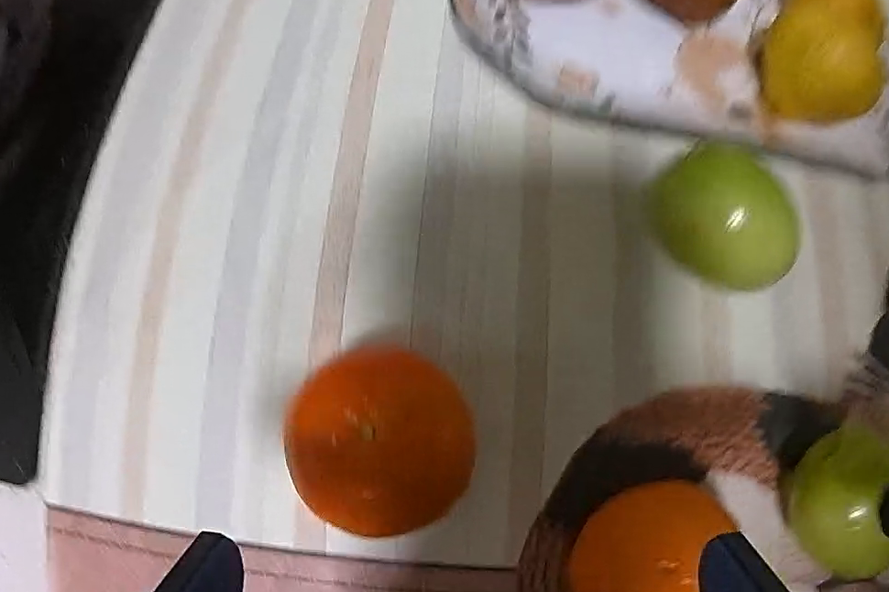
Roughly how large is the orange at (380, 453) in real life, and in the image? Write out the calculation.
Actual span ≈ 6.1 cm
Opposite edges: (371, 346), (387, 535)
Span in pixels = sqrt((387 - 371)^2 + (535 - 346)^2) = 190 px
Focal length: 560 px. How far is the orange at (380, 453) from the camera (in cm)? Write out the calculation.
Depth = focal length * actual span / span in pixels = 560 * 6.1 / 190 = 18.0 cm
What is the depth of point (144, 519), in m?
0.211
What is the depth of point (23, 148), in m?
0.236
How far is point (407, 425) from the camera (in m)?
0.169
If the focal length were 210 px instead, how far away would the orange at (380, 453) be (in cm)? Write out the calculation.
Depth = focal length * actual span / span in pixels = 210 * 6.1 / 190 = 6.7 cm
